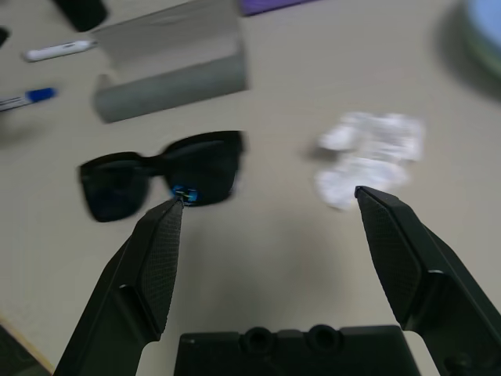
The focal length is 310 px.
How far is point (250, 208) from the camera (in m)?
0.237
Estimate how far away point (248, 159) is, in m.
0.263
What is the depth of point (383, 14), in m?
0.330
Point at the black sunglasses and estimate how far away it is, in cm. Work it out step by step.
Pixel: (160, 171)
Edge pixels: (83, 195), (240, 162)
Size in pixels = sqrt((240 - 83)^2 + (195 - 162)^2) = 160 px
Physical size: about 13.9 cm
Depth = focal length * physical size / size in pixels = 310 * 13.9 / 160 = 26.9 cm
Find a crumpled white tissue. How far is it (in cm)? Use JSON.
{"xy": [367, 157], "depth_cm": 22.8}
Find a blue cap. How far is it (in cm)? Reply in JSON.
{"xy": [41, 95], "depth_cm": 37.7}
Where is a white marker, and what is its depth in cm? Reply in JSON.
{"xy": [55, 51], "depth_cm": 43.8}
